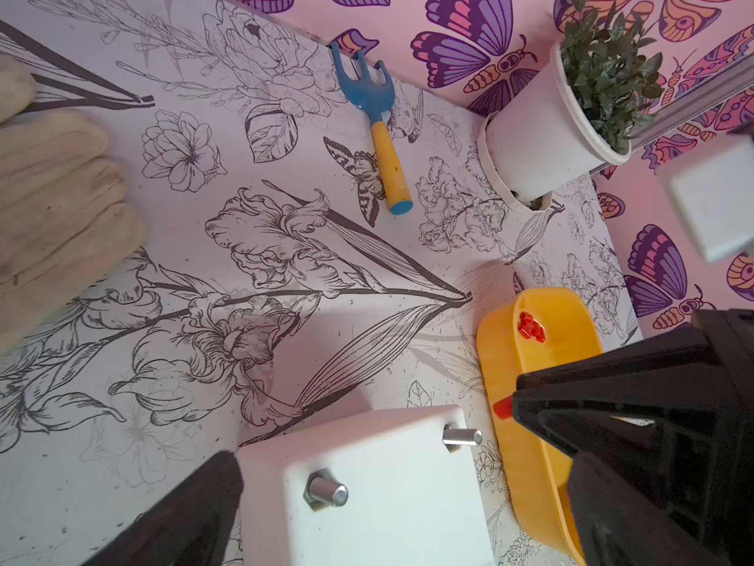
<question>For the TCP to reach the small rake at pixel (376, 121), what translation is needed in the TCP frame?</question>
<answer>1.3 inches to the left, 2.6 inches up and 13.8 inches forward</answer>
